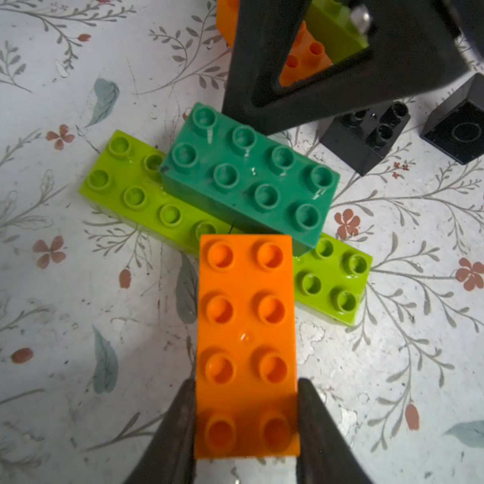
Q1. In a selfie-style mirrored version of this photo, is the lime green brick @ (336,276) on the left side?
A1. yes

Q2. For a person facing the camera, which one is on their right, the lime green brick @ (336,276) or the orange brick @ (246,318)?
A2. the orange brick

Q3. If you read the image row by row starting at the bottom edge, which of the dark green brick @ (250,184) or the lime green brick @ (336,276) comes up first?
A3. the lime green brick

